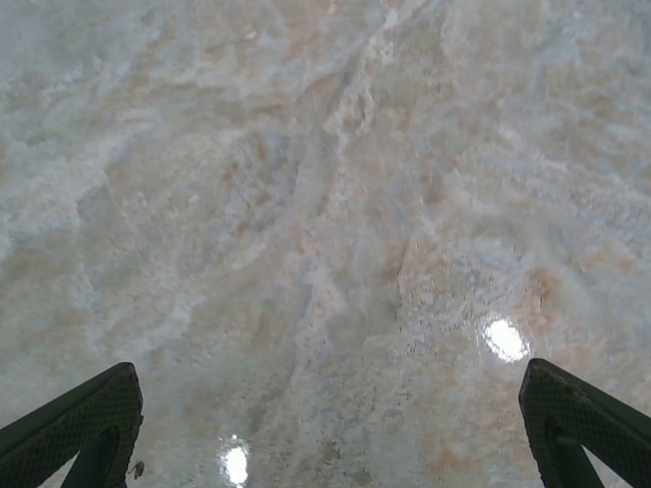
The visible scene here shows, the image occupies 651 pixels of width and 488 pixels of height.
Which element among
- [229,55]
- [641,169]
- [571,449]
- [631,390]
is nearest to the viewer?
[571,449]

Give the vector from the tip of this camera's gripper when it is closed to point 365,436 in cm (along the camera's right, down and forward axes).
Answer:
(1.3, 3.4, 4.5)

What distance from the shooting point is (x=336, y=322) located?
6.29 inches

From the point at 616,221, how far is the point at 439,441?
119mm

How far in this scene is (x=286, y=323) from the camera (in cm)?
16.2

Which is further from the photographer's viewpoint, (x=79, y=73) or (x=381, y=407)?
(x=79, y=73)

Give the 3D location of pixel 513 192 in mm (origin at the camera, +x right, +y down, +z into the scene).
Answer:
(85, -25, 179)

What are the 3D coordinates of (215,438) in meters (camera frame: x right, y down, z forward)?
(-0.040, 0.070, 0.145)

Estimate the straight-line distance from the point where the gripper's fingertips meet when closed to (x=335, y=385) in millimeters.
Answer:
57

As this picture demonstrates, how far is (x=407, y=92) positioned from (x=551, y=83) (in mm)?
74

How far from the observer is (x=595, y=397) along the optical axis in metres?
0.072

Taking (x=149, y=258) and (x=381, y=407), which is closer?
(x=381, y=407)

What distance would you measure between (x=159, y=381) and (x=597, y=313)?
0.172 m

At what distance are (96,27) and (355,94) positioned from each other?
19.1 cm

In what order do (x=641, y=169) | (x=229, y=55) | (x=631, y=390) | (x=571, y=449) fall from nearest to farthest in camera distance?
(x=571, y=449)
(x=631, y=390)
(x=641, y=169)
(x=229, y=55)

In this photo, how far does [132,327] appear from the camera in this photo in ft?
0.549

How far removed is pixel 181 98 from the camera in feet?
0.746

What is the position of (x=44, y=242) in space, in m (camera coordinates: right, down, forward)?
(-0.136, -0.003, 0.192)

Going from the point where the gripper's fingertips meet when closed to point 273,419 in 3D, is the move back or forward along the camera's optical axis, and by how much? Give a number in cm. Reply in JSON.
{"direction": "forward", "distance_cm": 5.0}

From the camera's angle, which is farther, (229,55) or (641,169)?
(229,55)

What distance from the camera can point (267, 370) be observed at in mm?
154

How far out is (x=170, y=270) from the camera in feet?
0.583

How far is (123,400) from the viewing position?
0.089 m

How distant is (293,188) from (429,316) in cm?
8.6

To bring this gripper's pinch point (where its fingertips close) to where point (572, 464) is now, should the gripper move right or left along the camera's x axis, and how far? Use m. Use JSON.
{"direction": "right", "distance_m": 0.049}

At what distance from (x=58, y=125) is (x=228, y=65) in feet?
0.341

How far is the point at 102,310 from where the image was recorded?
172 mm
